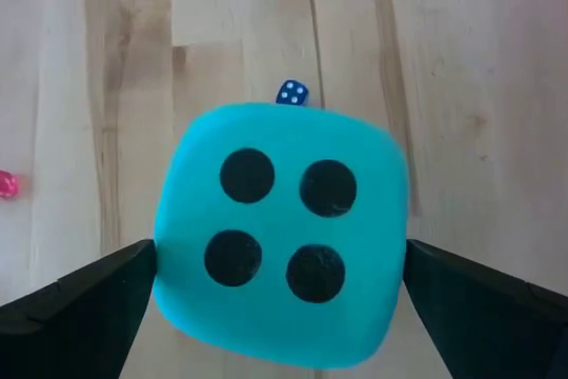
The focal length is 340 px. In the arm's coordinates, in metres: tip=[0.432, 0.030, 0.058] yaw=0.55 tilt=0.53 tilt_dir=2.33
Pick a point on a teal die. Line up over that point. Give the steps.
Teal die: pixel (282, 219)
Going straight down, the gripper lands at: (280, 252)
Offset right in the image ≈ 0.002 m
Offset up in the image ≈ 0.008 m
Image right, in the arm's axes = (cos(yaw), sin(yaw)) = (cos(0.55), sin(0.55)) = (0.853, 0.523)
Image up, in the arm's axes = (-sin(yaw), cos(yaw)) = (-0.523, 0.853)
Move = offset right × image right + offset up × image up = 0.002 × (0.853, 0.523) + 0.008 × (-0.523, 0.853) = (-0.002, 0.008) m
Target = tip + move = (0.432, 0.030) + (-0.002, 0.008) = (0.430, 0.038) m
Length of the move = √((-0.002)² + 0.008²) = 0.008 m
Already lined up (within 0.02 m)? 0.008 < 0.02, so yes
